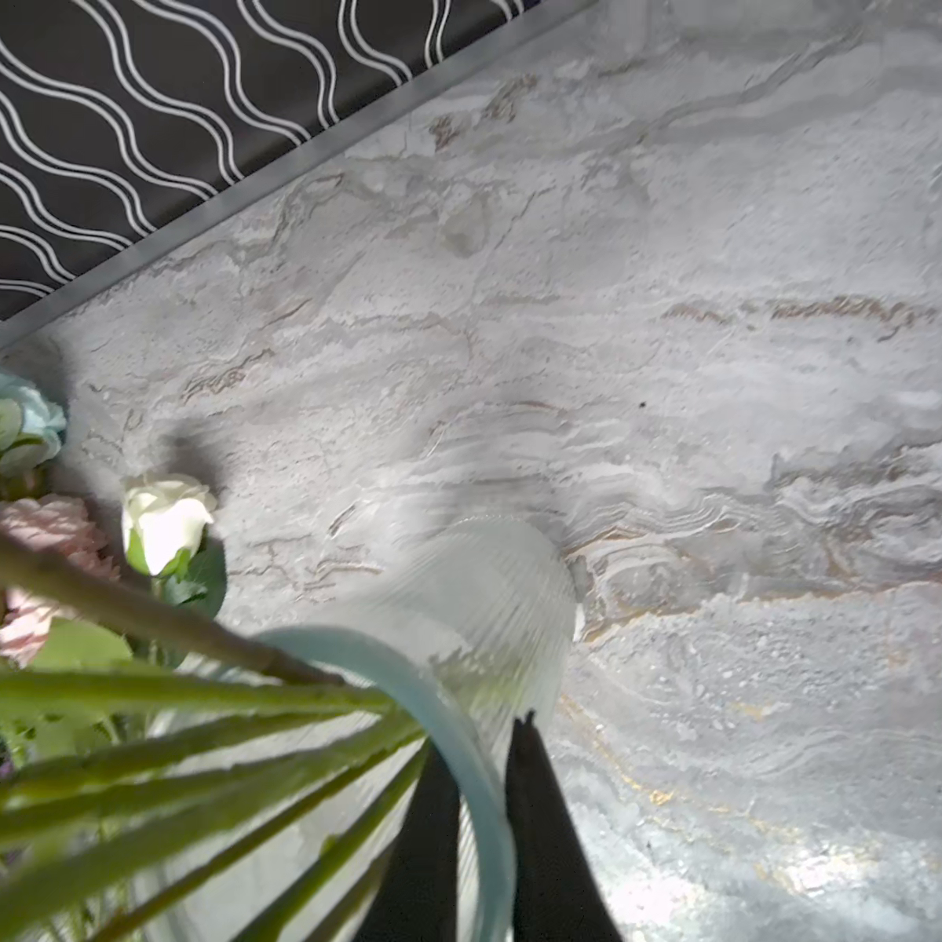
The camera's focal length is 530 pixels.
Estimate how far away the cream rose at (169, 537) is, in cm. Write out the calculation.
Actual size ≈ 5.5 cm
Opposite edges: (169, 475), (169, 574)
Apparent size = 574 − 475 = 99 px
Distance from the camera = focal length × actual size ÷ apparent size = 530 × 5.5 ÷ 99 = 29.4 cm
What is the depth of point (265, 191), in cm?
36.2
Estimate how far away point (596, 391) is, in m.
0.291
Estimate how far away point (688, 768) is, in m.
0.264
